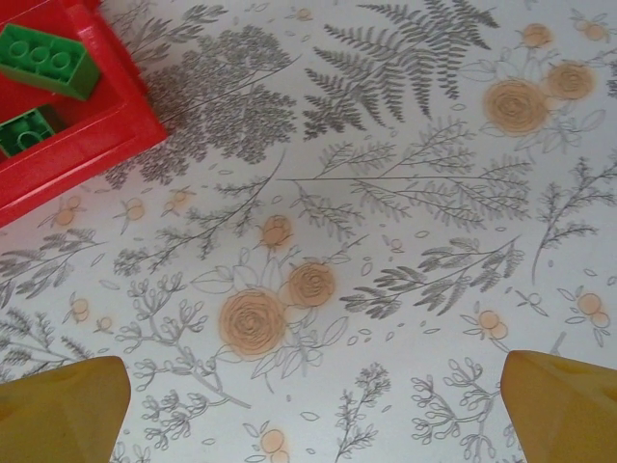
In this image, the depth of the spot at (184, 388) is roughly 215 mm.
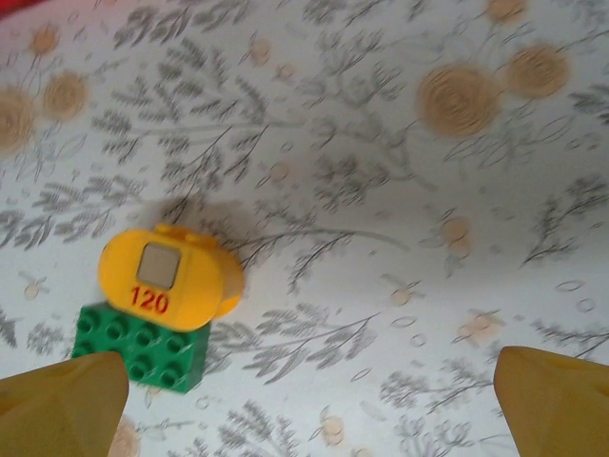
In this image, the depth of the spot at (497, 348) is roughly 177 mm.
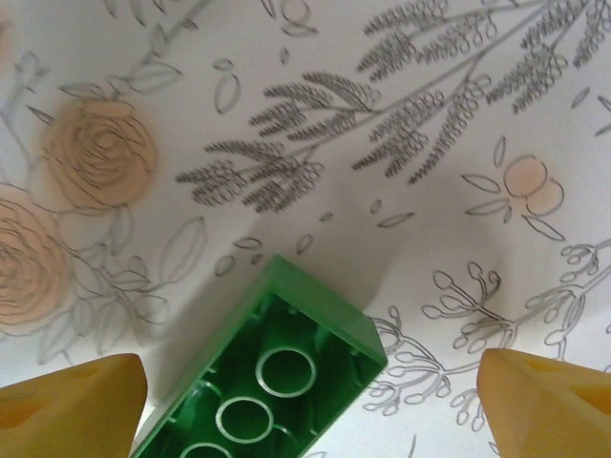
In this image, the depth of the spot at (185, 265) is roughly 97 mm.
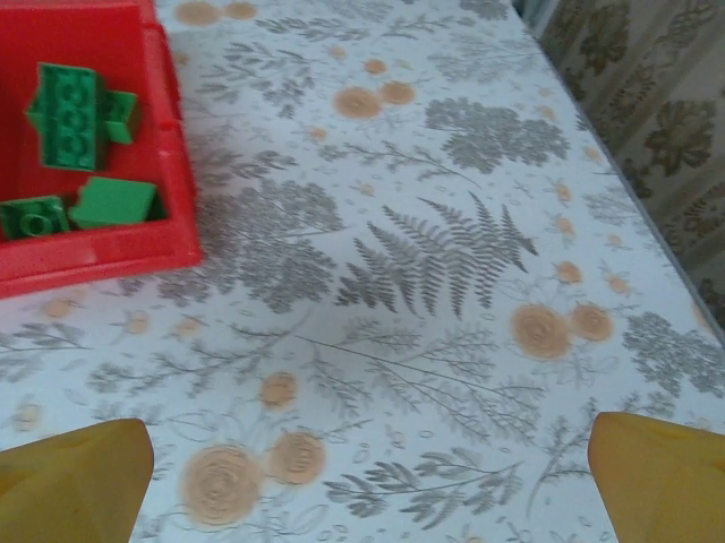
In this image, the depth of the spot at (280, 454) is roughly 238 mm.
